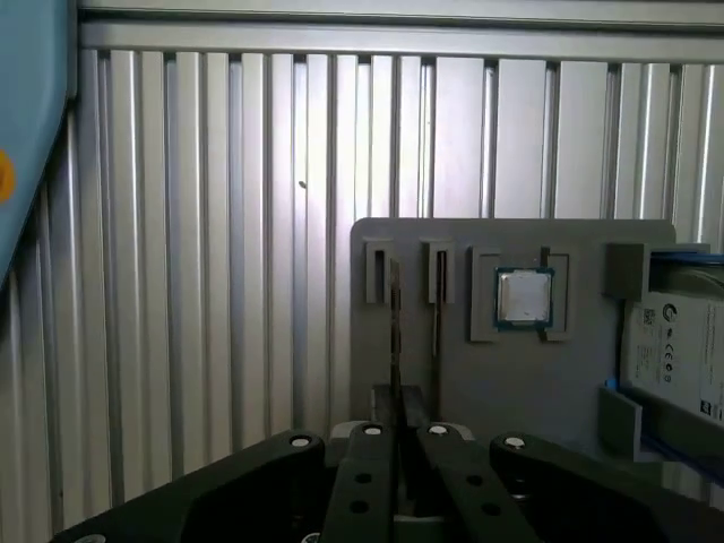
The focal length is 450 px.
Q1. What's the distance to the surface at [560, 42] from the camera position? Report lengths in cm. Just the number.
A1. 27.5

Q2. How far back from the lens is the surface at [284, 276]? Report lengths in cm. Just the number.
A2. 28.4

Q3. Depth of the surface at [674, 26] from the viewer? Report lengths in cm. Just the number.
A3. 27.7

Q4. distance camera the surface at [651, 181]
Report lengths in cm. Just the number.
A4. 28.5

